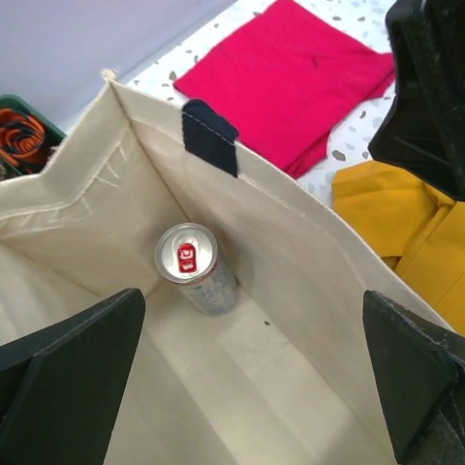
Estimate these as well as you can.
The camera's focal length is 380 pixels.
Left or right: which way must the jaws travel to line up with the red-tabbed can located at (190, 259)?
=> left
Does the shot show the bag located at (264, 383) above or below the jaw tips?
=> below
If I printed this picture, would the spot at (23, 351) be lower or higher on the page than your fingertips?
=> lower
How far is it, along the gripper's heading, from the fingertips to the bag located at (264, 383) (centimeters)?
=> 6.4 cm
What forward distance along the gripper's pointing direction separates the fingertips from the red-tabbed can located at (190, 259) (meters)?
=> 0.108 m
